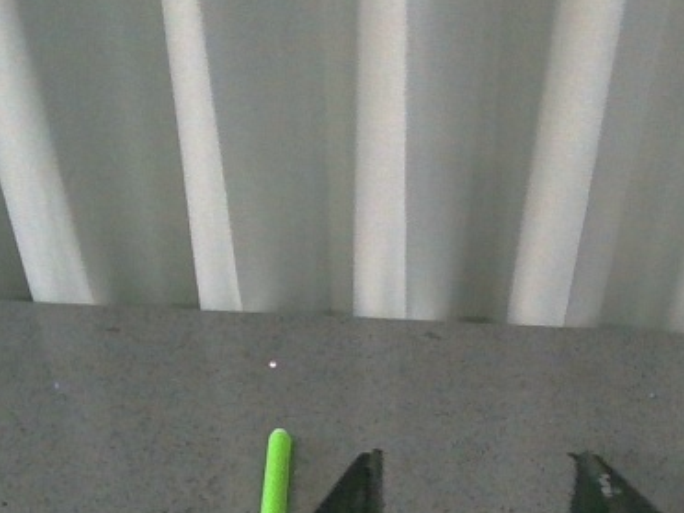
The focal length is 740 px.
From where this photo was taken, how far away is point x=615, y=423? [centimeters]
53.3 cm
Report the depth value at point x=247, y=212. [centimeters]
63.9 cm
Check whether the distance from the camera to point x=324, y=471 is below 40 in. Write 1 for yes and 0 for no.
1
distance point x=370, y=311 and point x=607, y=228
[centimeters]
22.3 cm
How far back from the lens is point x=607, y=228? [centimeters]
61.9 cm
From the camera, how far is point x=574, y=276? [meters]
0.634 m
